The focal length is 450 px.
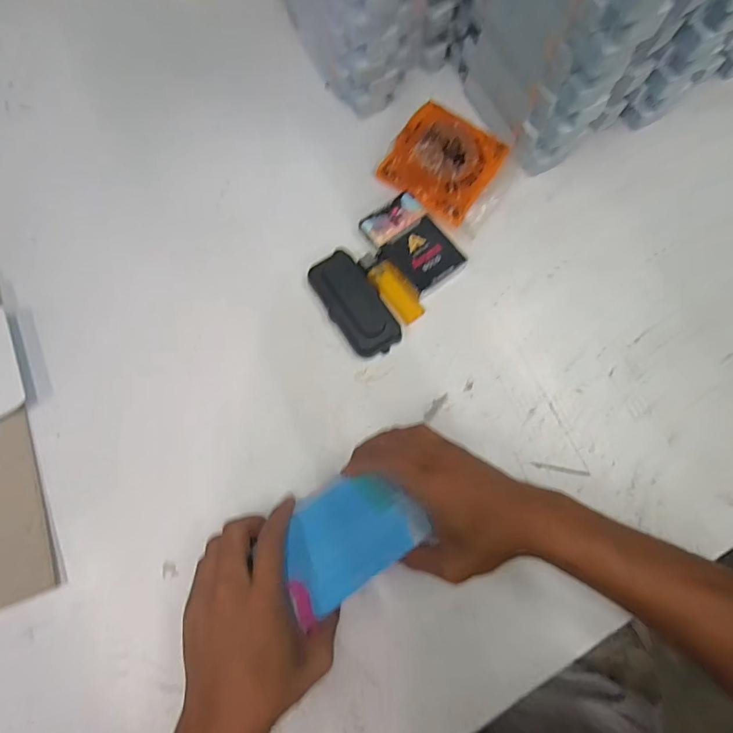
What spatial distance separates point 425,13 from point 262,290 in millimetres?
312

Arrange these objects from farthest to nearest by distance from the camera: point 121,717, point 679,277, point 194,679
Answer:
1. point 679,277
2. point 121,717
3. point 194,679

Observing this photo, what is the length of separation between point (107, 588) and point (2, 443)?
0.160 metres

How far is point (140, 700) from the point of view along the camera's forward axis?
363mm

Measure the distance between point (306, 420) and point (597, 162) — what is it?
0.406 meters

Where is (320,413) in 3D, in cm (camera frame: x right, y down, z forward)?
(-4.3, 4.3, 41.8)

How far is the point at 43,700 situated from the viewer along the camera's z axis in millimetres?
362

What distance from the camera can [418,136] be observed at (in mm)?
451

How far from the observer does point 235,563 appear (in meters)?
0.311

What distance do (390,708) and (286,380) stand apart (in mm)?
286

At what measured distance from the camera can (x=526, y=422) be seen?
0.417m

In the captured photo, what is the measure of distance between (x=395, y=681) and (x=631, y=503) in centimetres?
25.3

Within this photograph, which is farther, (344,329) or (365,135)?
(365,135)

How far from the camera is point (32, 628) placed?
37.3cm

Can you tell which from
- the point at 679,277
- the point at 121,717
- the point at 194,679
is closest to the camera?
the point at 194,679

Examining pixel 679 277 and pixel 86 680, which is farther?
pixel 679 277

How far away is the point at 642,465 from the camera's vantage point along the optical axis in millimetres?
409

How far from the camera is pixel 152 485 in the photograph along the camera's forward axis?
1.324 feet

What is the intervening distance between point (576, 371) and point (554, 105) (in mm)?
238

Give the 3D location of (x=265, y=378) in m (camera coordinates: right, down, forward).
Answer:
(-0.095, 0.012, 0.427)

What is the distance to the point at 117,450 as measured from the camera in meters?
0.412

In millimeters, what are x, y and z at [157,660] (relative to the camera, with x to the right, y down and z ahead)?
(-171, 240, 370)

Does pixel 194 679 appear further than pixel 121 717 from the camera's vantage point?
No
